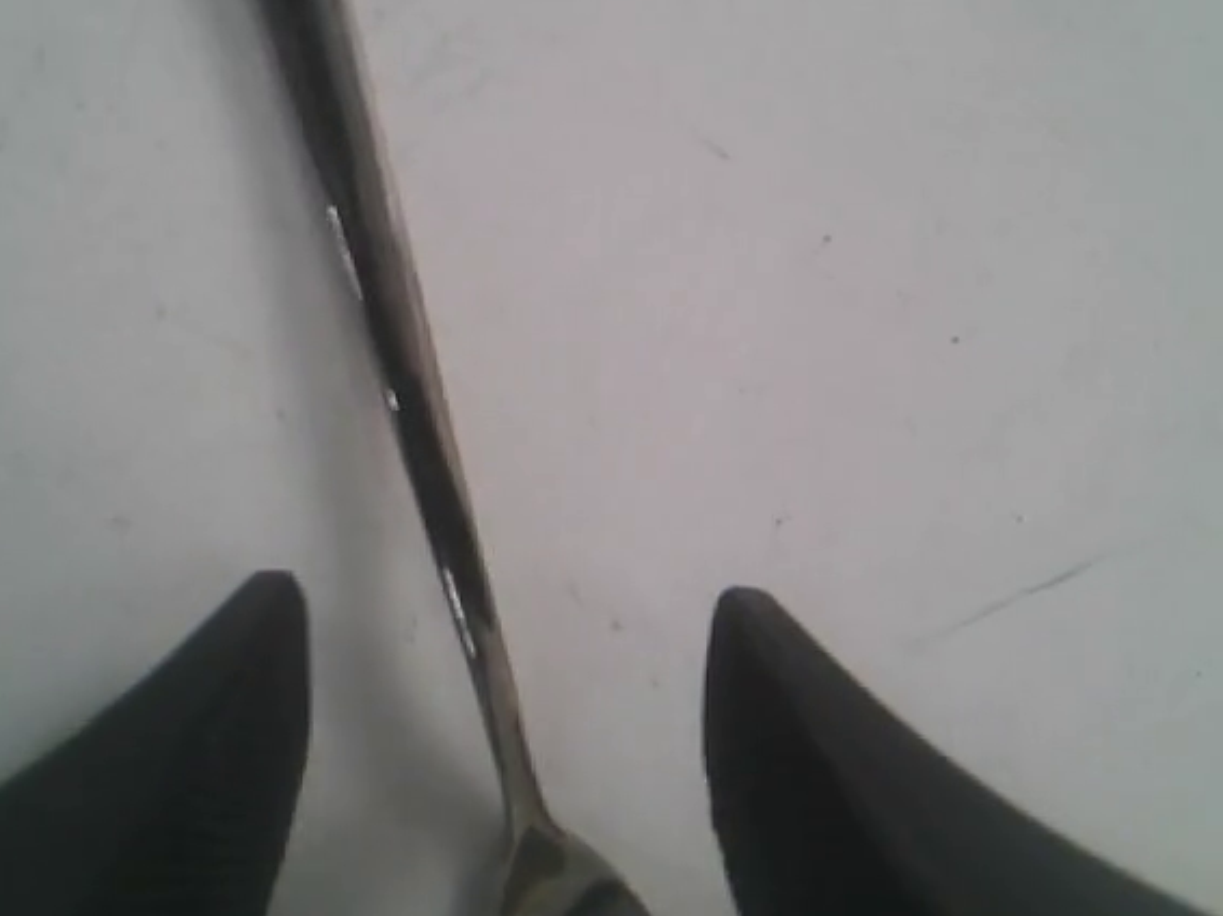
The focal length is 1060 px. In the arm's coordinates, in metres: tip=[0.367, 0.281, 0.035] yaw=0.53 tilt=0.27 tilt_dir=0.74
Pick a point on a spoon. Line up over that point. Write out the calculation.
Spoon: at (415, 424)
Where the gripper would land: (468, 604)
Error right in the image: about -0.007 m
Error up in the image: about 0.025 m
Image right, in the arm's axes = (cos(yaw), sin(yaw)) = (cos(0.53), sin(0.53)) = (0.863, 0.506)
Image up, in the arm's axes = (-sin(yaw), cos(yaw)) = (-0.506, 0.863)
Move = error right * image right + error up * image up = -0.007 * (0.863, 0.506) + 0.025 * (-0.506, 0.863) = (-0.019, 0.018) m
New position = tip + move = (0.367, 0.281) + (-0.019, 0.018) = (0.348, 0.299) m
Length of the move = sqrt((-0.019)^2 + 0.018^2) = 0.026 m
Already lined up (within 0.02 m)? 0.026 >= 0.02, so no
